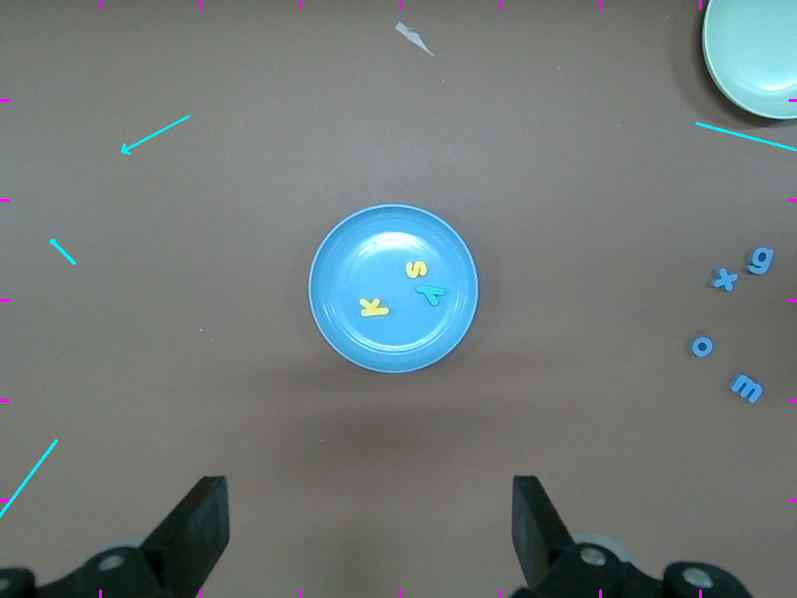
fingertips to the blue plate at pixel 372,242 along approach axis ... 16.6in
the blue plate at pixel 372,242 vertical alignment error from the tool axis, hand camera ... up by 3.9in
